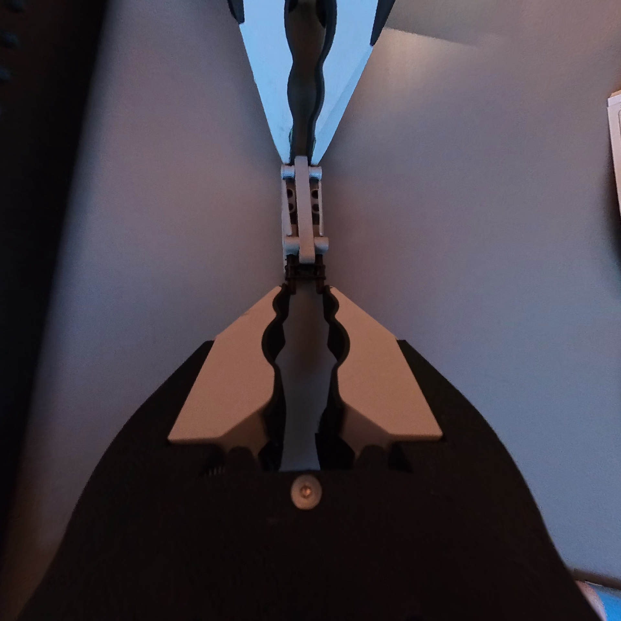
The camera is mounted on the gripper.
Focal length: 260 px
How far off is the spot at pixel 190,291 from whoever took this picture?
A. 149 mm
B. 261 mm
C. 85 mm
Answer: A
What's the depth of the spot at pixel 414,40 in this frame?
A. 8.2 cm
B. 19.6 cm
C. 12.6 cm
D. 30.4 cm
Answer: B
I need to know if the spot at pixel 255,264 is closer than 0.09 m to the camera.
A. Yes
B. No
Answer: B
